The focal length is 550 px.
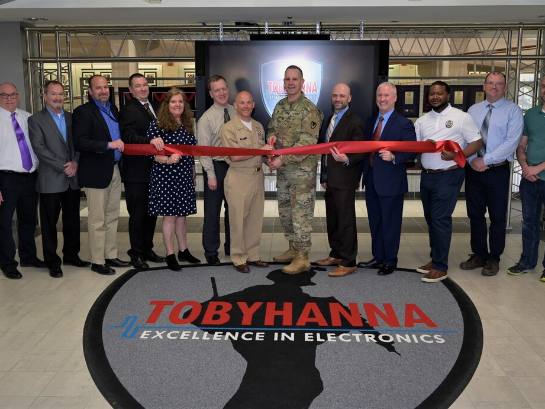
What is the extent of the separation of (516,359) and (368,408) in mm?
1183

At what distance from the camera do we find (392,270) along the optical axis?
16.8ft

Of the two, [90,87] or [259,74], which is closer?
[90,87]

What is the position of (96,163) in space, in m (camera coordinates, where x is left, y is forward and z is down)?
(1.60, 5.04, -0.38)

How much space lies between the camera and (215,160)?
5.30m

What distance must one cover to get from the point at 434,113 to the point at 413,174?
509 centimetres

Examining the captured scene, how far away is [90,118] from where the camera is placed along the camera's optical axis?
4.97 metres

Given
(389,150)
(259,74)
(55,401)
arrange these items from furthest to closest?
(259,74)
(389,150)
(55,401)

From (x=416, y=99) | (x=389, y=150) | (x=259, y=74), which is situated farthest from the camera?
(x=416, y=99)

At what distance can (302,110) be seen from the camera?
16.1 feet

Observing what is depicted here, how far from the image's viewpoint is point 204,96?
20.6 feet

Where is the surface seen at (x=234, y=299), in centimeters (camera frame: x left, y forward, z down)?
(31, 449, 77)

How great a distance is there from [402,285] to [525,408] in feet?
6.37

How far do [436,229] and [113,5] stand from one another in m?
4.29

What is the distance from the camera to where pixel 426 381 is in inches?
127

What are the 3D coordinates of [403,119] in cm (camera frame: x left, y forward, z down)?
(-116, 482, -75)

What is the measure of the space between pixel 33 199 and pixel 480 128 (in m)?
4.24

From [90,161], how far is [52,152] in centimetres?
33

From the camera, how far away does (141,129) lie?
16.9ft

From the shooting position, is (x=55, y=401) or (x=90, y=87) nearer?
(x=55, y=401)

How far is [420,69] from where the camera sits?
11704 mm

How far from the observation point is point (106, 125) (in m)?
5.06

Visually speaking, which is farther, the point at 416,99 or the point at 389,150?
the point at 416,99
